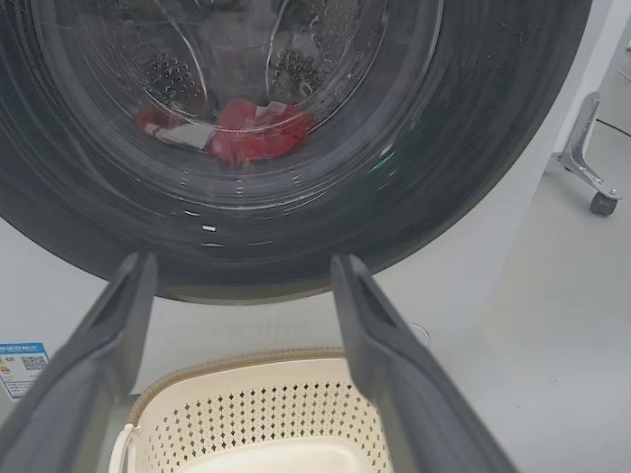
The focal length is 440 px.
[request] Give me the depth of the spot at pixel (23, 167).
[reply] 287 mm
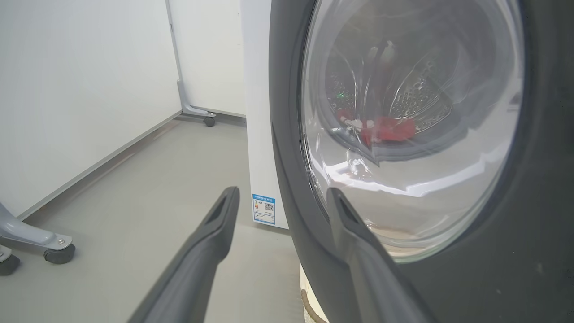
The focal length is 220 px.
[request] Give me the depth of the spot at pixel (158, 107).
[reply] 1023 mm
